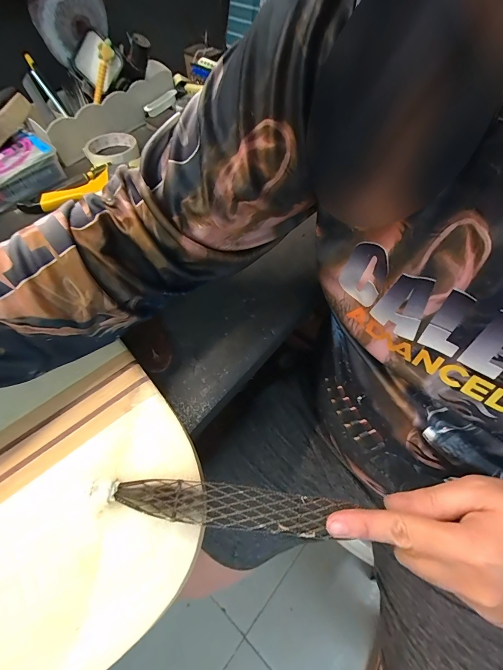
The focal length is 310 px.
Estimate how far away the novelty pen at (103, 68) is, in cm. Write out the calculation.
Edge pixels: (106, 38), (100, 103)
True span parallel to the image plane ≈ 10.6 cm
Apparent span = √((106 - 100)² + (103 - 38)²) = 65 px
Distance from the camera = focal length · true span / apparent span = 310 · 10.6 / 65 = 50.6 cm
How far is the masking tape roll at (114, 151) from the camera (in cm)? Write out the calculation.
Edge pixels: (84, 152), (138, 145)
True span parallel to the image plane ≈ 9.2 cm
Apparent span = √((138 - 84)² + (152 - 145)²) = 54 px
Distance from the camera = focal length · true span / apparent span = 310 · 9.2 / 54 = 52.8 cm
